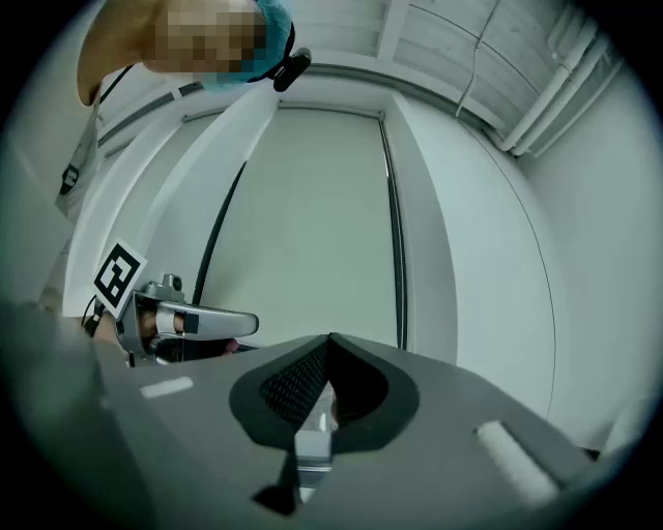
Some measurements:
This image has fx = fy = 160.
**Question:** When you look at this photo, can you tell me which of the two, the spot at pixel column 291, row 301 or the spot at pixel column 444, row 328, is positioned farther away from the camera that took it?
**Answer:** spot at pixel column 291, row 301

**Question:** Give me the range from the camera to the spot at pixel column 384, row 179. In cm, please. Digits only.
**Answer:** 68.6

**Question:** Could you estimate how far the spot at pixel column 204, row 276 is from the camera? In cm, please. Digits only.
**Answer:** 49.3

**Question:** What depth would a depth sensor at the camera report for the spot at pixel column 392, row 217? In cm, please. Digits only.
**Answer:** 62.7

